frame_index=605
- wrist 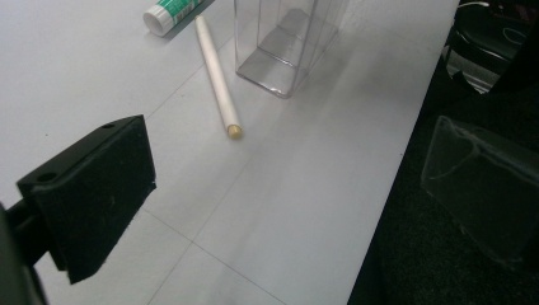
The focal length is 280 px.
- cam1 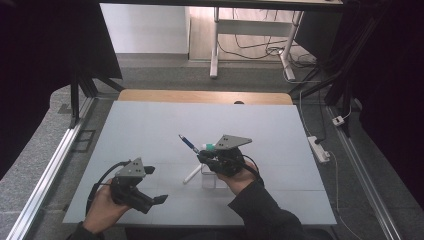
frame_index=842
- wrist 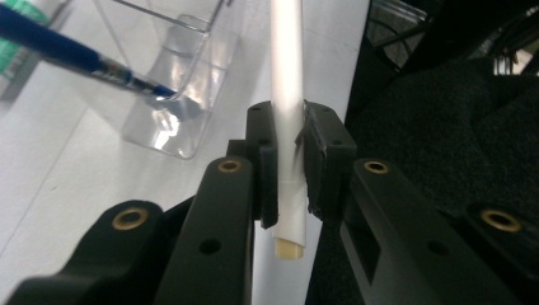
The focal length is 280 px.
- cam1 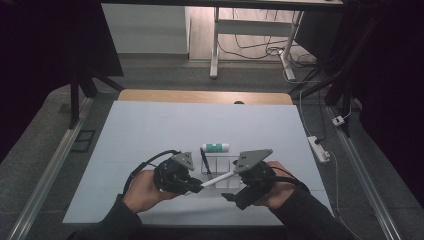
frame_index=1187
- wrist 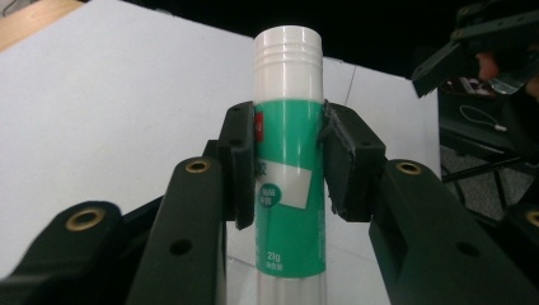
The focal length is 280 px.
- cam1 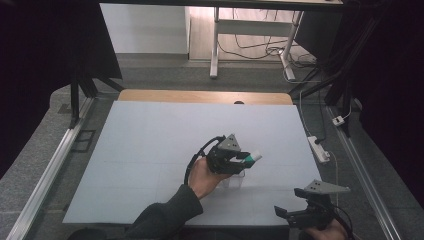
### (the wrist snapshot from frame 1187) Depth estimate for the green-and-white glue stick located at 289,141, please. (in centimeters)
Depth: 10.2 centimetres.

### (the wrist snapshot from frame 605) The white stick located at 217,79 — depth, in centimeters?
24.3 centimetres.

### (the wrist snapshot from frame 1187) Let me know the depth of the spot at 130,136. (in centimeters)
Somewhere near 26.5 centimetres.

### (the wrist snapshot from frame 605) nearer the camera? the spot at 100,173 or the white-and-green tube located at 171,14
The spot at 100,173.

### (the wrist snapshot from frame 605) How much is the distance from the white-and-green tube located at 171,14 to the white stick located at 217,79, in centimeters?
Just about 8.6 centimetres.

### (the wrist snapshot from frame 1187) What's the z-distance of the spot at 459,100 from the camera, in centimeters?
It's roughly 73.4 centimetres from the lens.

